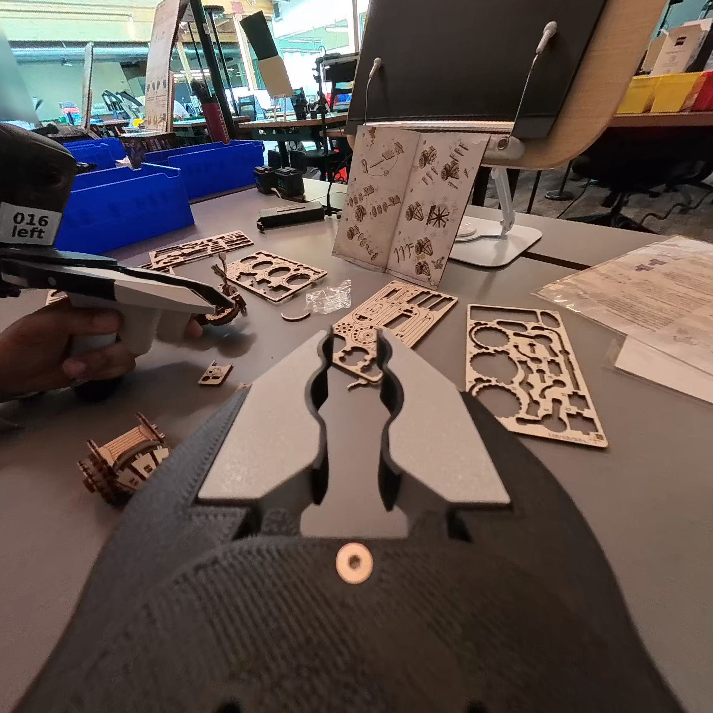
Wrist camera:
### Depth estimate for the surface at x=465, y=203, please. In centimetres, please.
Approximately 33.0 cm.

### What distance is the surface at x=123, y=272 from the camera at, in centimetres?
Approximately 25.2 cm.

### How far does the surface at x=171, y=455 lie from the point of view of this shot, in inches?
Approximately 2.9 in.

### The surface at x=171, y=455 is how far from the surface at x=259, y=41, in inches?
Approximately 124.9 in.

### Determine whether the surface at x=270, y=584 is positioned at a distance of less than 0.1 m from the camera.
Yes.

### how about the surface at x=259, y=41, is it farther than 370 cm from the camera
No.

